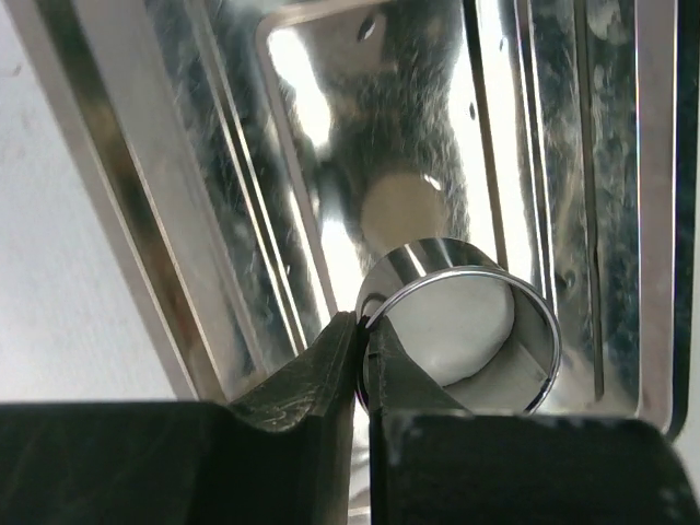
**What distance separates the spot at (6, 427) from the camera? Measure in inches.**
1.4 in.

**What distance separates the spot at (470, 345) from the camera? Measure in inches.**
6.2 in.

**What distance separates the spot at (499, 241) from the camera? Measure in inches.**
8.7 in.

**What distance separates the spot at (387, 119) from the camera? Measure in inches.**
8.0 in.

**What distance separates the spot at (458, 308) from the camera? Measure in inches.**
6.0 in.

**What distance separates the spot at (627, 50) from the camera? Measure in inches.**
7.5 in.

